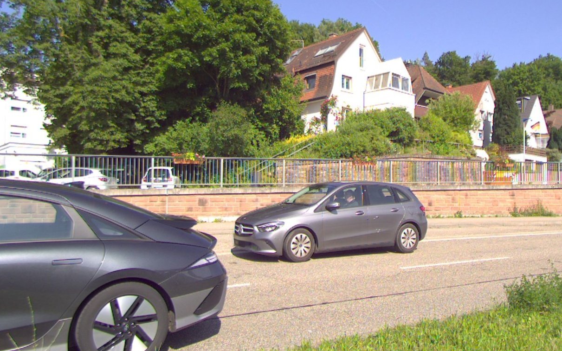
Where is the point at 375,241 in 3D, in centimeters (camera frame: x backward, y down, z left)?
(-957, 135, -201)

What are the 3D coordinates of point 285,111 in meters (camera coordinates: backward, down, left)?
(-30.09, -4.00, -0.30)

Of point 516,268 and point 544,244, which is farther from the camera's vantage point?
point 544,244

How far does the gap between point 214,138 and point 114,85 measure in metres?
6.35

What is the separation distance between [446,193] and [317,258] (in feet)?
39.3

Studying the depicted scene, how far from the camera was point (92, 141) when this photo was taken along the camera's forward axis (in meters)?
27.0

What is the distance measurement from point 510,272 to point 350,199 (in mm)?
3614

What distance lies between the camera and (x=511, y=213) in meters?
19.3

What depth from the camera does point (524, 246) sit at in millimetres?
10516

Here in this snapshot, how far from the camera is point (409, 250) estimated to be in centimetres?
983

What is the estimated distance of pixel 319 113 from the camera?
2909 cm

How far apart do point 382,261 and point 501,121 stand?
57037mm

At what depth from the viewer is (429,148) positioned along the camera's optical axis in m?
28.4

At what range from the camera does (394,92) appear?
35441 mm

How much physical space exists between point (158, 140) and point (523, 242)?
22.4m

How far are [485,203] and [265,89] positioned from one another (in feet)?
55.2

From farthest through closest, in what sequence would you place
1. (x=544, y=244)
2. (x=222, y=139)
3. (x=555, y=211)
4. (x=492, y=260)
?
(x=222, y=139) → (x=555, y=211) → (x=544, y=244) → (x=492, y=260)

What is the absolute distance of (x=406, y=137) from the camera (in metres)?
27.8

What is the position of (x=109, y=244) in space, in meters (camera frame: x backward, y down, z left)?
(-3.70, 0.52, 1.35)

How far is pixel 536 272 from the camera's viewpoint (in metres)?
7.48

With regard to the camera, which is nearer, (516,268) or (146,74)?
(516,268)

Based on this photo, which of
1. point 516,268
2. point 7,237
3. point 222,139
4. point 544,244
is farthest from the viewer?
point 222,139

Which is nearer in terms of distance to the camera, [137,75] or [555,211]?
[555,211]
